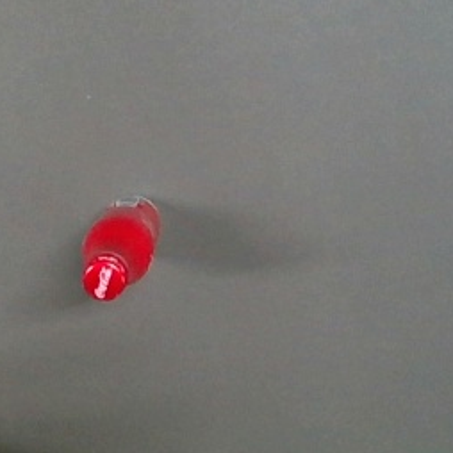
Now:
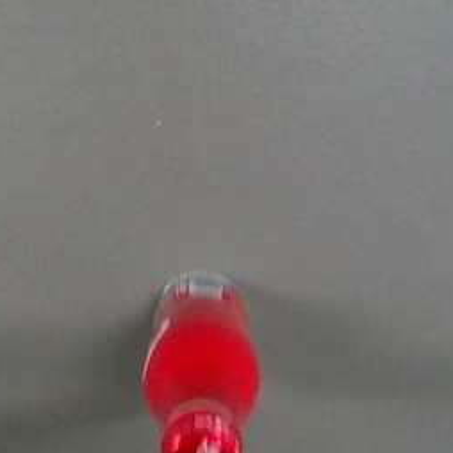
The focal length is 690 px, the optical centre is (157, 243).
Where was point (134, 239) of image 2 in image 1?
[81, 177]
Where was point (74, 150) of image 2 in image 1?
[34, 121]
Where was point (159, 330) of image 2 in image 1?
[92, 227]
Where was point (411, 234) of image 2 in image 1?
[265, 156]
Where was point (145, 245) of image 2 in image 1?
[88, 180]
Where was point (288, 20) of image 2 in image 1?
[167, 21]
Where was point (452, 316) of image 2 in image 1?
[300, 209]
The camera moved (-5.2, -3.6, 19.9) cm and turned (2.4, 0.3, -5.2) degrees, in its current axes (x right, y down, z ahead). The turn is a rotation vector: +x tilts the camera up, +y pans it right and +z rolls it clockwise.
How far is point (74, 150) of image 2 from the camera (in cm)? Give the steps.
Same point in image 1: (34, 121)
Lens distortion: small
Corrected for the turn = (34, 121) rotated by (-2.4, -0.3, 5.2) degrees = (41, 140)
Parallax in x = 41 - 74 = -33 px
Pixels from centre = 41 - 157 = -116 px
Depth = (focal length * move right - pixels from centre * move ahead) / parallax = (690 * (-5.2) - (-116) * 19.9) / (-33) = (-3588 - (-2308.4)) / (-33) = -1279.6 / (-33) = 38.8 cm
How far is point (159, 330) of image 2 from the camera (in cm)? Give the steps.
Same point in image 1: (92, 227)
Lens distortion: small
Corrected for the turn = (92, 227) rotated by (-2.4, -0.3, 5.2) degrees = (89, 250)
Parallax in y = 250 - 330 = -80 px
Pixels from centre = 250 - 243 = 7 px
Depth = (focal length * move down - pixels from centre * move ahead) / parallax = (690 * (-3.6) - 7 * 19.9) / (-80) = (-2484 - 139.3) / (-80) = -2623.3 / (-80) = 32.8 cm
